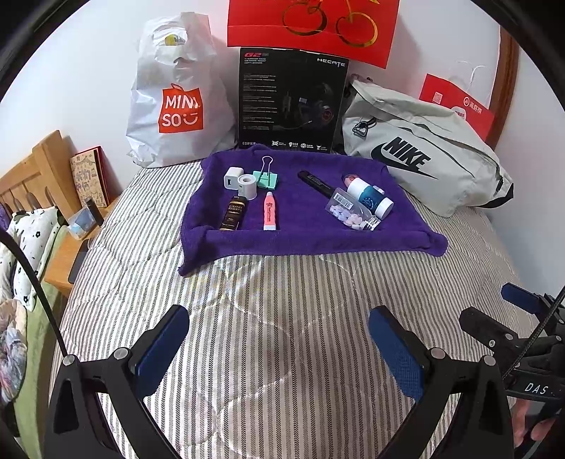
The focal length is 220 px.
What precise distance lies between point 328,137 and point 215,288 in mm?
390

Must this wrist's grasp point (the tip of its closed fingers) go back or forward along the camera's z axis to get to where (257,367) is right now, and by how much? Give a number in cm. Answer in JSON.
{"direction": "forward", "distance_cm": 5.3}

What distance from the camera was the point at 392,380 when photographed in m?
0.174

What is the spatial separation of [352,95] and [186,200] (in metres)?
0.389

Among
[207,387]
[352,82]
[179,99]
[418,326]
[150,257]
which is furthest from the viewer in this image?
[352,82]

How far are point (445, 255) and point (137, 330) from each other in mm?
462

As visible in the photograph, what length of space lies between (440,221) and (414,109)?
0.237m

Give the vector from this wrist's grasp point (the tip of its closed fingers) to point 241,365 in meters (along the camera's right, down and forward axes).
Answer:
(-0.036, 0.081, 0.053)

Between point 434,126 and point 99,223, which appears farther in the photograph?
point 99,223

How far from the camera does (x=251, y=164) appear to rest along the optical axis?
1.221 ft

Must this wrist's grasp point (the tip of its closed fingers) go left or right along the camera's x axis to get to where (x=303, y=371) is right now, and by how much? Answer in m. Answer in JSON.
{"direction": "right", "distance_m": 0.024}

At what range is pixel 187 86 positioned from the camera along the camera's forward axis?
10.00 inches

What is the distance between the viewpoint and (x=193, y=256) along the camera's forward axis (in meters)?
0.227

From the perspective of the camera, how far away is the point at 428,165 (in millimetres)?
321

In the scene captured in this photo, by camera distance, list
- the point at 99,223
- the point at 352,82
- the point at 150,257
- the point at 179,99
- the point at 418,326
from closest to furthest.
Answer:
the point at 418,326 < the point at 150,257 < the point at 179,99 < the point at 352,82 < the point at 99,223

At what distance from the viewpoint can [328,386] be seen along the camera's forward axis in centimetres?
17.3

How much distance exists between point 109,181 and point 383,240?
2.682 ft

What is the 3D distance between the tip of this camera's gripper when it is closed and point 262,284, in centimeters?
11.7

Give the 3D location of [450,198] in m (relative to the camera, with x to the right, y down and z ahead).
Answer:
(0.335, -0.090, 0.321)

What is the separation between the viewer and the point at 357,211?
286 mm

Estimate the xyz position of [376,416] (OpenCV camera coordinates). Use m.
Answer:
(0.096, 0.170, 0.149)

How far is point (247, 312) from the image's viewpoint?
0.730ft

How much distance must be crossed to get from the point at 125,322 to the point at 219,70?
0.450 meters

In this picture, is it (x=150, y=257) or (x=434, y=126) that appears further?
(x=434, y=126)

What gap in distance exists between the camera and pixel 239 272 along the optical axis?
0.830 feet

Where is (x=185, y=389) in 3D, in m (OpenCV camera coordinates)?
(-0.090, 0.139, 0.160)
